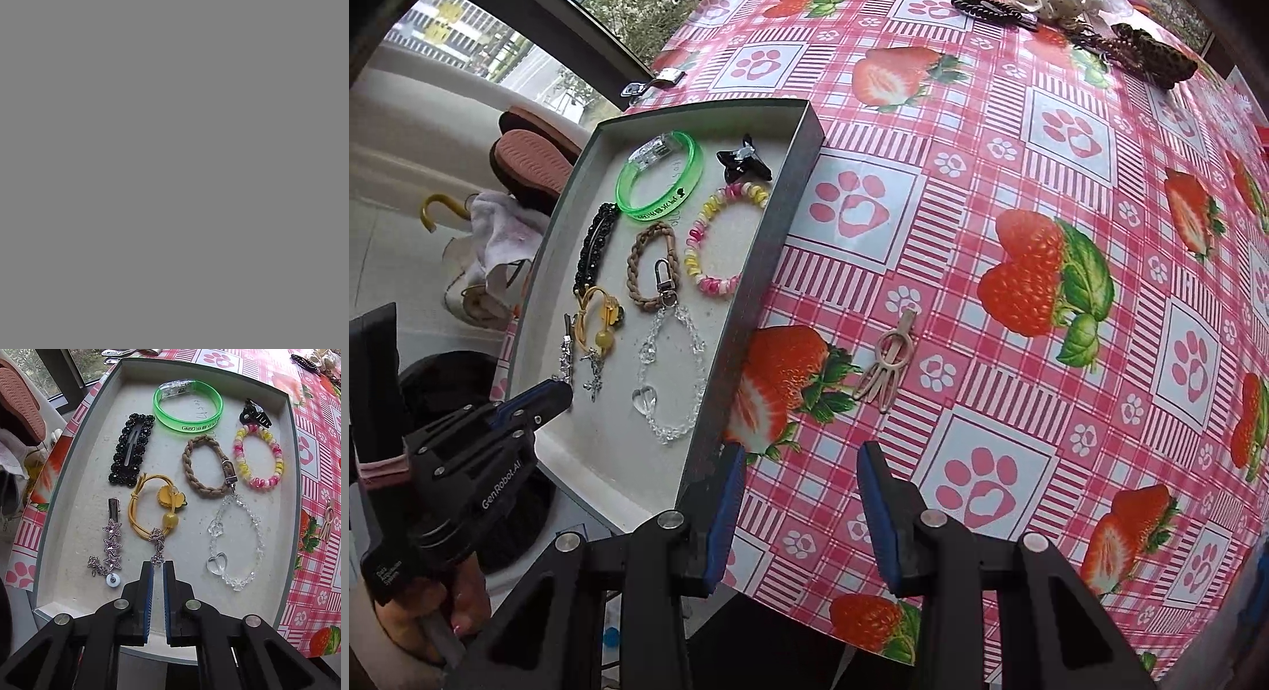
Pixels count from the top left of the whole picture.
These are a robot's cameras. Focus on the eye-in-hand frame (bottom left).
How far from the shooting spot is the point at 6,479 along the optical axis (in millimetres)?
482

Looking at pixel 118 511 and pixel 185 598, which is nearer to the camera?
pixel 185 598

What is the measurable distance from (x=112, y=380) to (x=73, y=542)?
187 mm

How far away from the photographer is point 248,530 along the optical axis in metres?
0.172

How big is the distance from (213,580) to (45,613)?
15.5cm

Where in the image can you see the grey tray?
(292, 461)

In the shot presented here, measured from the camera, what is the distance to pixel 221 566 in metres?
0.166

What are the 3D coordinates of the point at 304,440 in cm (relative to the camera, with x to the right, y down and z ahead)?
(18.2, -10.5, 19.5)

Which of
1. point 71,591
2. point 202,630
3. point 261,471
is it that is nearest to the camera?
point 202,630

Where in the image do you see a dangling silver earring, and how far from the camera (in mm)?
[157, 546], 166 mm

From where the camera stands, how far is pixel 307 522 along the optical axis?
17.9 centimetres

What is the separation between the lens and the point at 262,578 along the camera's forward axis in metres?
0.165

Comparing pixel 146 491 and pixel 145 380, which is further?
pixel 145 380

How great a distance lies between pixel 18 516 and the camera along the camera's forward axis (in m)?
0.521

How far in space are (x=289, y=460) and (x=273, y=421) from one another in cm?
6.7

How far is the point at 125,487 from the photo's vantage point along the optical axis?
0.175 metres

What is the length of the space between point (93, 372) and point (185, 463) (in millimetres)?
1776

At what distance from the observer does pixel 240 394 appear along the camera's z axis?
19.0 cm

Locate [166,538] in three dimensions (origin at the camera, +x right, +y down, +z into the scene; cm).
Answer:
(-0.3, 1.7, 16.8)
